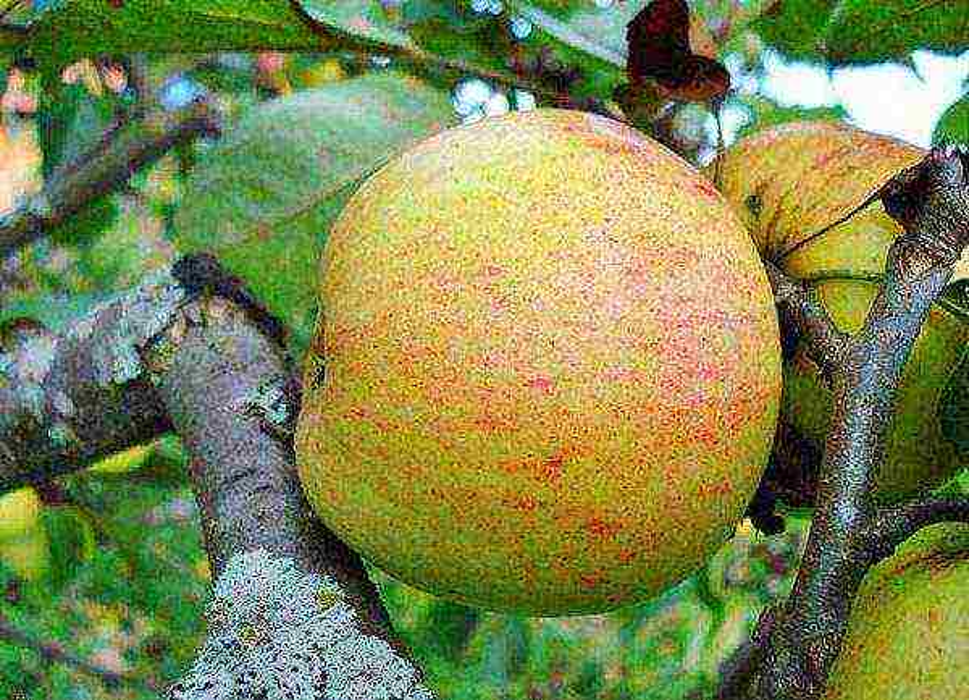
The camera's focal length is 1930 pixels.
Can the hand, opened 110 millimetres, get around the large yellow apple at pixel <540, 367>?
Yes

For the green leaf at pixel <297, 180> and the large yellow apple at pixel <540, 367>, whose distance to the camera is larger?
The green leaf

